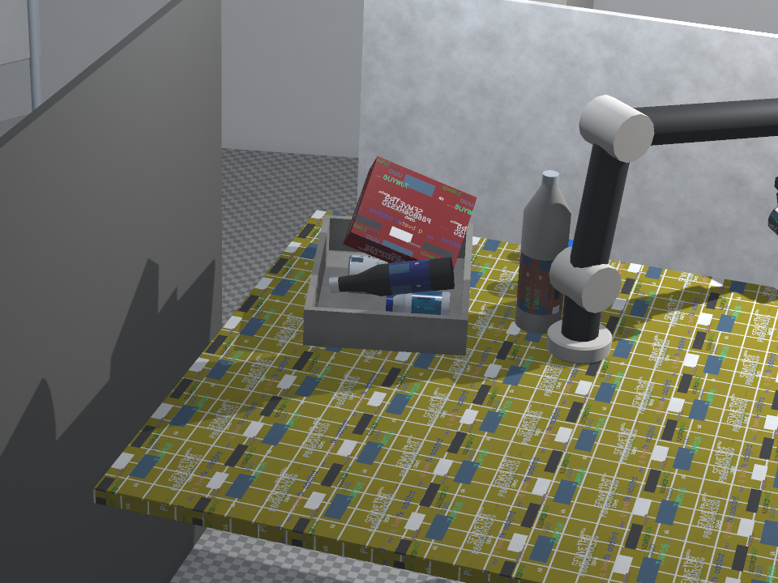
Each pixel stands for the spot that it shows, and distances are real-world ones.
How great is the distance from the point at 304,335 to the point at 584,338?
514 millimetres

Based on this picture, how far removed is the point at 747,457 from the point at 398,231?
802 mm

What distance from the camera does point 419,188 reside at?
3.668 metres

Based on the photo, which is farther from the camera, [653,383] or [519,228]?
[519,228]

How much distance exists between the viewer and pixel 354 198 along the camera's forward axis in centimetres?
598.4

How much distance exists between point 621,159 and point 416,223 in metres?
0.474

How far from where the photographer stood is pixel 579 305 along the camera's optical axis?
3.477m

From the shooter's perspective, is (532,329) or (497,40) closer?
(532,329)

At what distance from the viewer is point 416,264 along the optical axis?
3.564 meters

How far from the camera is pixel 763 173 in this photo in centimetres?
405.9

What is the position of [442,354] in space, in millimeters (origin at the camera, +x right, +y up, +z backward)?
(99, -115, -3520)

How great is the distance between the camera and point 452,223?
144.06 inches

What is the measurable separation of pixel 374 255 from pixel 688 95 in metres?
0.834

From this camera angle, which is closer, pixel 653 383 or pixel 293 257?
pixel 653 383

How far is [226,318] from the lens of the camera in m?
5.273

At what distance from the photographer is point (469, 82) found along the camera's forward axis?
416.5cm

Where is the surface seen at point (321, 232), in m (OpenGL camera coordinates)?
(-0.133, 0.116, -3.775)
